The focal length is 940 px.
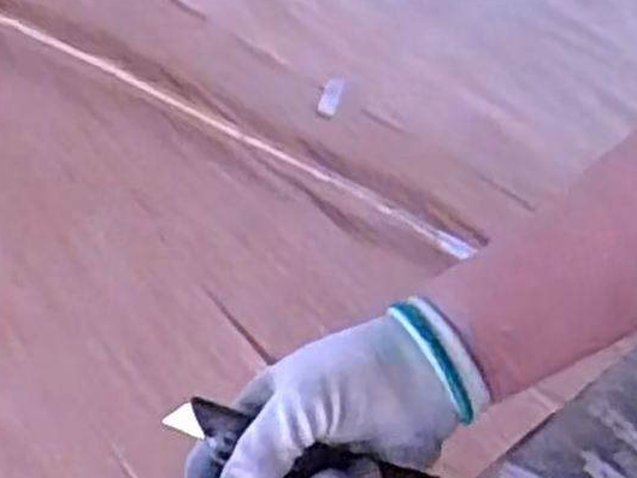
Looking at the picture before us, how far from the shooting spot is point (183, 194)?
28.02 inches

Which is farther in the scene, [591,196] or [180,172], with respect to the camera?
[180,172]

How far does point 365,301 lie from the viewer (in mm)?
648

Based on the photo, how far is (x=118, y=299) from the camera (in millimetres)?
641

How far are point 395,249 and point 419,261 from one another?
2.2cm

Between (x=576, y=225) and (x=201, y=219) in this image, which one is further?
(x=201, y=219)

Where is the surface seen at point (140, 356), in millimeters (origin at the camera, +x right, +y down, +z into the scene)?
(-116, 77, 610)

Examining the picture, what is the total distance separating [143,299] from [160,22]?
352mm

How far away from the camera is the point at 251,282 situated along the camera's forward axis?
2.172 feet

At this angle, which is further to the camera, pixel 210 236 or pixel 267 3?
pixel 267 3

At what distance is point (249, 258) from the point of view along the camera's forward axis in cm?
67.6

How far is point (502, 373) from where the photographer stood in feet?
1.443

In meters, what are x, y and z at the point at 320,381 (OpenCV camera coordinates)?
(0.001, 0.062, 0.410)

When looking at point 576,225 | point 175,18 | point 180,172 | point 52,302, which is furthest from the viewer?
point 175,18

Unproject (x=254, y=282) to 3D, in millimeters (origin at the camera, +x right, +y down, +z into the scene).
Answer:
(-45, 30, 662)

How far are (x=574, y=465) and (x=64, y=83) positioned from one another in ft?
1.684

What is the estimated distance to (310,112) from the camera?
788 mm

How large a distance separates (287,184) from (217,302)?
0.411ft

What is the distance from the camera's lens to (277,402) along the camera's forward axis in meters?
0.411

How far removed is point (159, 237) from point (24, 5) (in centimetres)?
36.9

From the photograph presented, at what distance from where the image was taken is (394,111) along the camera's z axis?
80.9cm

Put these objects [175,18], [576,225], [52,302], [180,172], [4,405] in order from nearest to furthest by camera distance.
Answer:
[576,225], [4,405], [52,302], [180,172], [175,18]

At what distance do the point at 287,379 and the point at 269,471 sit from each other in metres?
0.042
